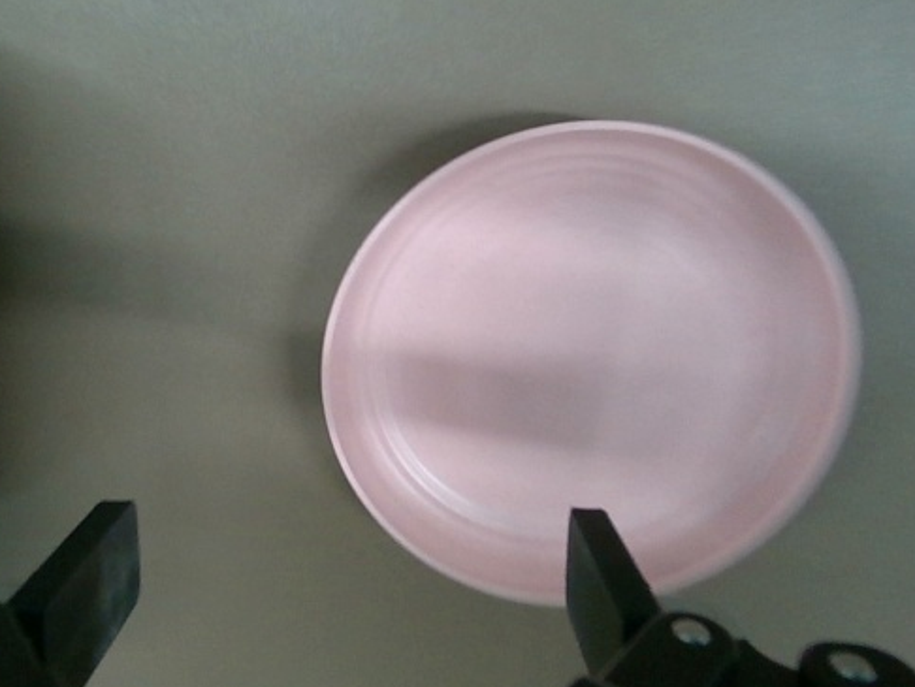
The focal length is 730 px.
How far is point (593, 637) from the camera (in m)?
0.129
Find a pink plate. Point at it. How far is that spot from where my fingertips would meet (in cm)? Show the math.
Where the fingertips would meet: at (353, 547), depth ≈ 16.4 cm
Pink plate: at (595, 315), depth ≈ 29.2 cm
Forward = object depth − fingertip depth = 29.2 − 16.4 = 12.8 cm
Right of the fingertips ≈ 8.9 cm
Down from the fingertips ≈ -4.5 cm
Distance = √(forward² + right² + down²) = √(12.8² + 8.9² + (-4.5)²) = 16.2 cm
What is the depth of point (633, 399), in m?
0.302
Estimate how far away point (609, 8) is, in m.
0.260
